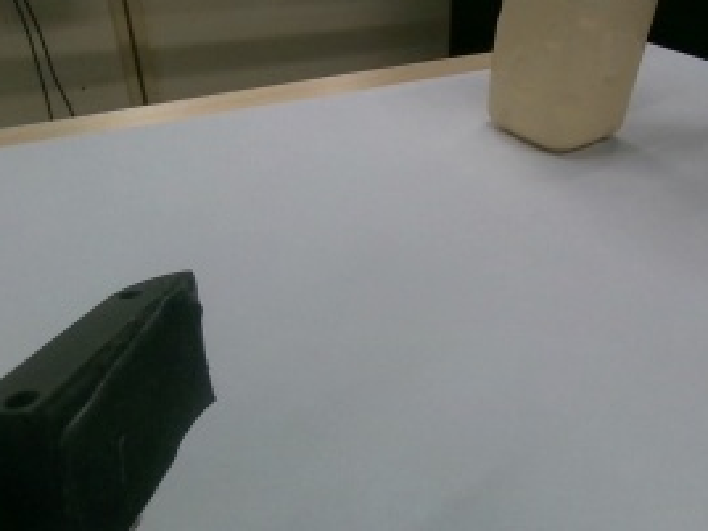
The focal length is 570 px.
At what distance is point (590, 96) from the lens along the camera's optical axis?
0.35 m

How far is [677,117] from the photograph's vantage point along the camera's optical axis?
443mm

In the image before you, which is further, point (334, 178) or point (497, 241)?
point (334, 178)

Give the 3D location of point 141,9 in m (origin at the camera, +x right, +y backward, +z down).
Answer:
(-0.484, -1.348, -0.589)

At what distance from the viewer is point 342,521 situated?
170 mm

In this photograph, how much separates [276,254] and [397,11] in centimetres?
159.2

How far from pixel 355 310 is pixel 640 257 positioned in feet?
0.50

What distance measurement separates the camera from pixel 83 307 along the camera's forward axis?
0.815 ft

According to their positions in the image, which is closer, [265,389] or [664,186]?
[265,389]

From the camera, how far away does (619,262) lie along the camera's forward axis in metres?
0.28

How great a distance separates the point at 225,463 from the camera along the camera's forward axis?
0.613 feet

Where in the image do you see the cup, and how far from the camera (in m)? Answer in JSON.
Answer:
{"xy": [569, 51], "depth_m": 0.337}

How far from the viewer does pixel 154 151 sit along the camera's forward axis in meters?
0.37

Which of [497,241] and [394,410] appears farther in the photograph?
[497,241]

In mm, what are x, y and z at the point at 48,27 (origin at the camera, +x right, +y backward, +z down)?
(-644, -1264, -506)

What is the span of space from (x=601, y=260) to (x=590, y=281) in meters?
0.02

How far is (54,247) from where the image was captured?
11.22 inches

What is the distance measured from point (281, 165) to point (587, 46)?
201 mm
